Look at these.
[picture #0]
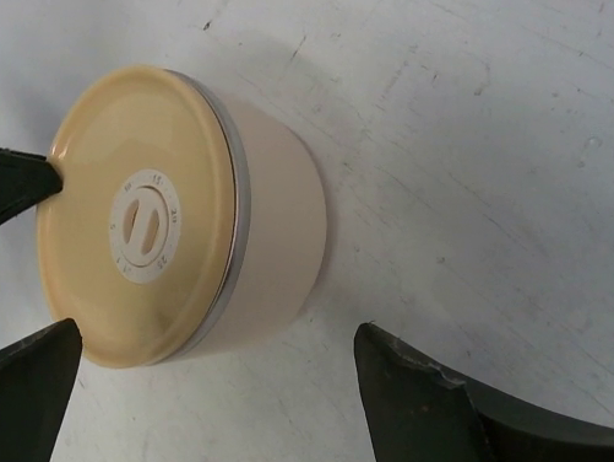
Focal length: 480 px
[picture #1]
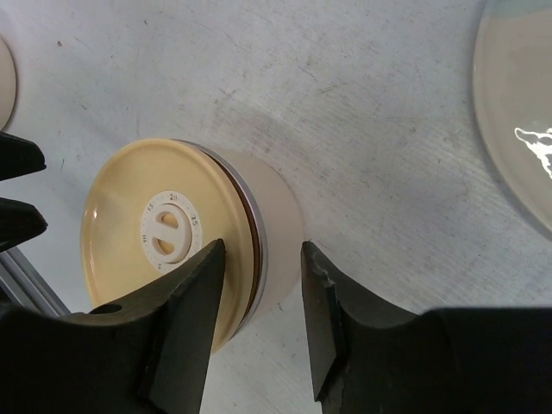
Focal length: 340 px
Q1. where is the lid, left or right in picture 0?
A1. Left.

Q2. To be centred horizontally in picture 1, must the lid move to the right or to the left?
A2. Right.

